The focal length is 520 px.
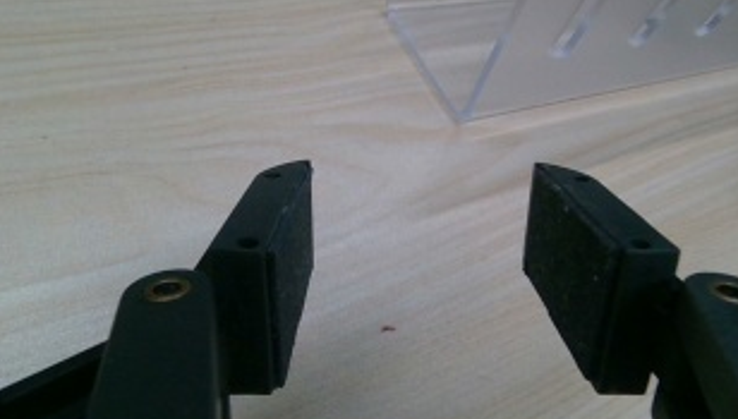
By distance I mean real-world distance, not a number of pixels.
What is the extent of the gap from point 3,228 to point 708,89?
0.886 ft

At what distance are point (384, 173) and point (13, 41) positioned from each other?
0.123 meters

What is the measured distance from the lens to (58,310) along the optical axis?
0.122 m

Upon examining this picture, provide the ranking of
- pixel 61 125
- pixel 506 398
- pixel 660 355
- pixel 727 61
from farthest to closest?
pixel 727 61
pixel 61 125
pixel 506 398
pixel 660 355

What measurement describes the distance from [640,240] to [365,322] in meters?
0.076

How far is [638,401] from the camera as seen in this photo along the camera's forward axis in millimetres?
136

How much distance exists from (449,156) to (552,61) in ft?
0.154

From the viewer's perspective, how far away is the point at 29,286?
0.124 m

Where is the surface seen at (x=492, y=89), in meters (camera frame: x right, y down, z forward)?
(0.041, -0.040, 0.171)

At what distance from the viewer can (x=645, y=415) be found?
134 millimetres

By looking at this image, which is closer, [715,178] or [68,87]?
[68,87]

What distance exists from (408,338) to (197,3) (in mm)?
143

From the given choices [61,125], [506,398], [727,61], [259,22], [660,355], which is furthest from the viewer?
[727,61]

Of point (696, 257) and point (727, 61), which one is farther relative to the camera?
point (727, 61)

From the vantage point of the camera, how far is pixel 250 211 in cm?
8.6

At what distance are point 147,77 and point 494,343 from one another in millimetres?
133

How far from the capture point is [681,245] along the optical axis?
0.564ft

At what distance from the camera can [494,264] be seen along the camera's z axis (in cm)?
15.3

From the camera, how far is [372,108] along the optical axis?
0.179 m

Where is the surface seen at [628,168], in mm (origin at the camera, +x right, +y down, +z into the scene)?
(96, -15, 188)

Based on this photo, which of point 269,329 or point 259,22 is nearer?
point 269,329

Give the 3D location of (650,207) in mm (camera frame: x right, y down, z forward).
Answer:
(100, -1, 179)

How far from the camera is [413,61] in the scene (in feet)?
0.648
